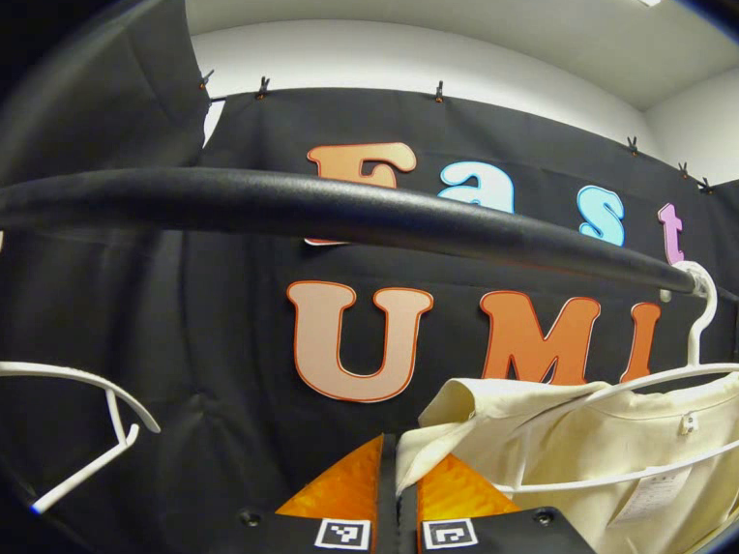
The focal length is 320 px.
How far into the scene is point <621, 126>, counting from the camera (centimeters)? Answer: ~83.4 cm.
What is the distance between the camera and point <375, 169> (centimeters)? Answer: ~77.8 cm.
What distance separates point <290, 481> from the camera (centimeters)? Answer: ~66.2 cm.
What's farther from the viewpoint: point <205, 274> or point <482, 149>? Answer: Point <482, 149>.
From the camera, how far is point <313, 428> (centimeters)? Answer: ~66.5 cm.
